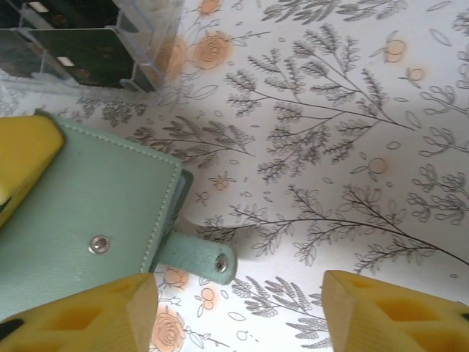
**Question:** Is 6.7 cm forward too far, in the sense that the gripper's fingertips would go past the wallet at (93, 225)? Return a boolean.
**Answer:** true

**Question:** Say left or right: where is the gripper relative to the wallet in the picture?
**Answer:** right

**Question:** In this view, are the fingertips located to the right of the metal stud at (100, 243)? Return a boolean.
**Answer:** true

